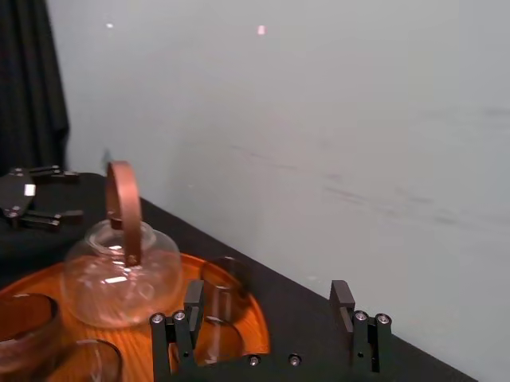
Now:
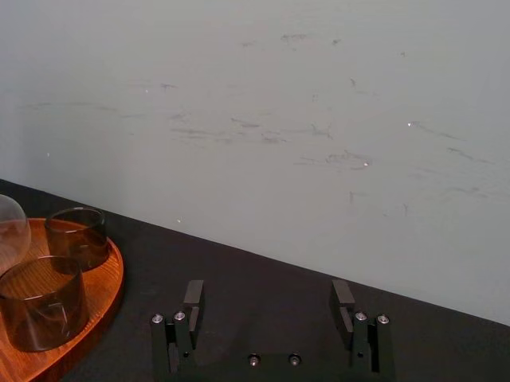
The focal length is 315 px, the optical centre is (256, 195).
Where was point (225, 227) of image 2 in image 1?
[369, 298]
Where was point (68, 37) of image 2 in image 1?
[236, 86]
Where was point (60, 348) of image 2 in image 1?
out of view
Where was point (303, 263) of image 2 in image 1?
[467, 366]
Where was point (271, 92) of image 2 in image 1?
[462, 168]
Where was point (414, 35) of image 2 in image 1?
out of view
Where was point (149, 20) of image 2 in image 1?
[324, 77]
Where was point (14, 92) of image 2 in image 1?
[176, 128]
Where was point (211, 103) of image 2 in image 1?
[380, 168]
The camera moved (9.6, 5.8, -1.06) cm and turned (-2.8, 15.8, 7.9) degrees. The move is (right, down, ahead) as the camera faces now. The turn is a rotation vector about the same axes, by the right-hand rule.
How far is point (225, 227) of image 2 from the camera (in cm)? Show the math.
Same point in image 1: (369, 298)
Lens distortion: small
Without the rotation = (369, 298) rotated by (2.8, -15.8, -7.9) degrees = (288, 266)
Parallax in x = 288 - 225 = 63 px
Pixels from centre = 288 - 256 = 32 px
Depth = (focal length × move right - pixels from centre × move ahead) / parallax = (315 × 9.6 - 32 × (-1.06)) / 63 = (3024 - (-33.92)) / 63 = 3057.92 / 63 = 48.5 cm
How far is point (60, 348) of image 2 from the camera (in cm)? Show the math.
Same point in image 1: out of view, so can't triangulate
Depth ≈ 28.0 cm
